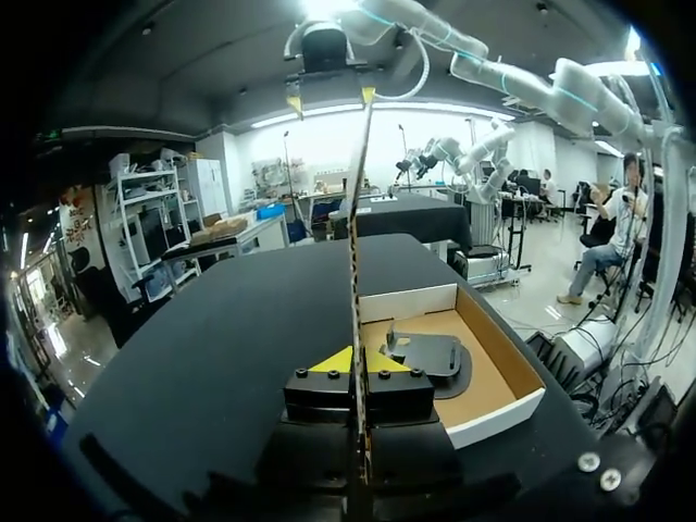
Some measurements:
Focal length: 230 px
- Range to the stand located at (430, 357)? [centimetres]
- The depth is 22.0cm.
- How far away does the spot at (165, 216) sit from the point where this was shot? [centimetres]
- The spot at (165, 216) sits about 247.0cm away.
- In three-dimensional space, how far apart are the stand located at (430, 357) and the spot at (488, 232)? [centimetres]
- Around 192.1cm, point to point.
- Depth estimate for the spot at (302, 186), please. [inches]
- Its depth is about 178.3in.
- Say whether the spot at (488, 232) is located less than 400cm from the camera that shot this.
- Yes.
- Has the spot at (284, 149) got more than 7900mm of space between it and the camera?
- No.
